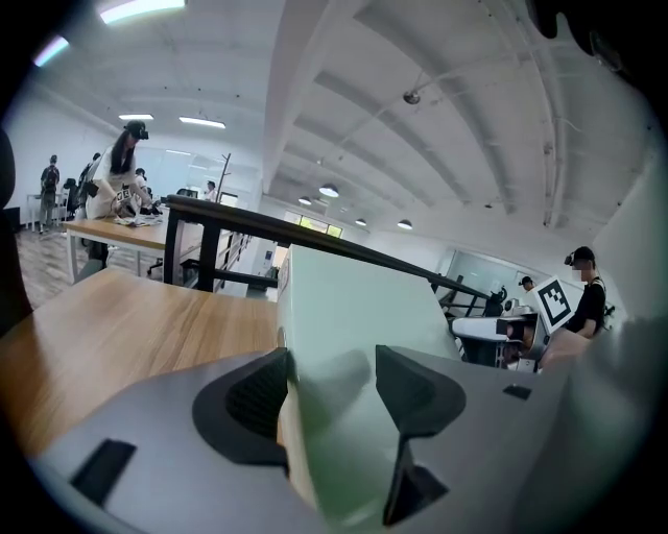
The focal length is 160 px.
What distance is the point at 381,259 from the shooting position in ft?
2.558

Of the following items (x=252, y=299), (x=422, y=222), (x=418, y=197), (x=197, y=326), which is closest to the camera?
(x=197, y=326)

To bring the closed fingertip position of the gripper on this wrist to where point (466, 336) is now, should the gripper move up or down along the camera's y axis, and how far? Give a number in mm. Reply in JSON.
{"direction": "down", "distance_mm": 34}

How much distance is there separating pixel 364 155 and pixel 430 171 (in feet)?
6.425

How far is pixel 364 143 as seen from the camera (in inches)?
138.87

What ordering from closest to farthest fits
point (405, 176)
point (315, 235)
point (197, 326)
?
1. point (197, 326)
2. point (315, 235)
3. point (405, 176)

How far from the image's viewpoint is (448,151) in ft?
8.843

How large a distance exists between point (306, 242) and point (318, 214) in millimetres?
6756

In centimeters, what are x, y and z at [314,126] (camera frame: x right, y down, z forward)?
(-50.8, -370.0, 322.7)

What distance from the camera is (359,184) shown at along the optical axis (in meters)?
5.266

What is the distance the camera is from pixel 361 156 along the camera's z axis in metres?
3.941

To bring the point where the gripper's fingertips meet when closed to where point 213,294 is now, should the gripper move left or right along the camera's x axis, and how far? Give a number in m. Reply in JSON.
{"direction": "left", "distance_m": 0.380}

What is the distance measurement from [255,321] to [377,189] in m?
6.401

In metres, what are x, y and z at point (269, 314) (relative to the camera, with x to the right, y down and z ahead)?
(-0.191, 0.132, 0.438)

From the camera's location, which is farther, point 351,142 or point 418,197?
point 418,197

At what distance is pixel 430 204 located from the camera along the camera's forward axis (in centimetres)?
543.3

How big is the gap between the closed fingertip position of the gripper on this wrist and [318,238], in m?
0.536

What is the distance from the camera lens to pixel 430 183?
423.4 centimetres

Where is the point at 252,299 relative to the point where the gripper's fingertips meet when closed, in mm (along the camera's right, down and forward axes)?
(-277, 45, 368)

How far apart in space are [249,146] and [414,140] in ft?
14.645

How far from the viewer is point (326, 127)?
3.266 m

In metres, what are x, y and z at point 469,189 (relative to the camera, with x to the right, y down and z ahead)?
(4.085, -2.451, 3.615)

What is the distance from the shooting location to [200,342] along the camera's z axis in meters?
0.243

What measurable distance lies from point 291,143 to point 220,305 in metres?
5.506

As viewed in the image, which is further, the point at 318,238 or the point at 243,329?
the point at 318,238

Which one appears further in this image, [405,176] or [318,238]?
[405,176]

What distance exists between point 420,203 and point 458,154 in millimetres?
3197
